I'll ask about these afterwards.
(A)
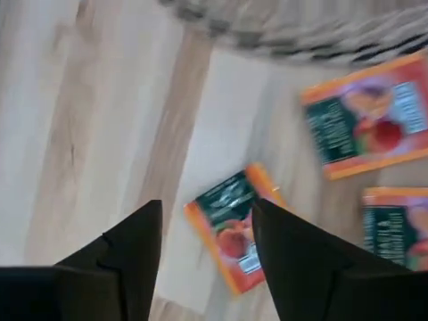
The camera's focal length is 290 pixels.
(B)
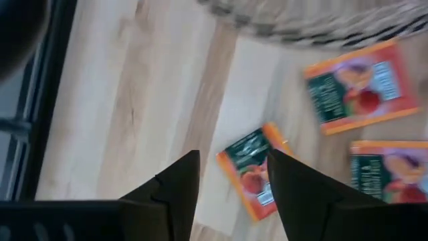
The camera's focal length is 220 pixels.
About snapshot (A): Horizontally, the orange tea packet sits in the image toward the right.
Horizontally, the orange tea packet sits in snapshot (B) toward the right.
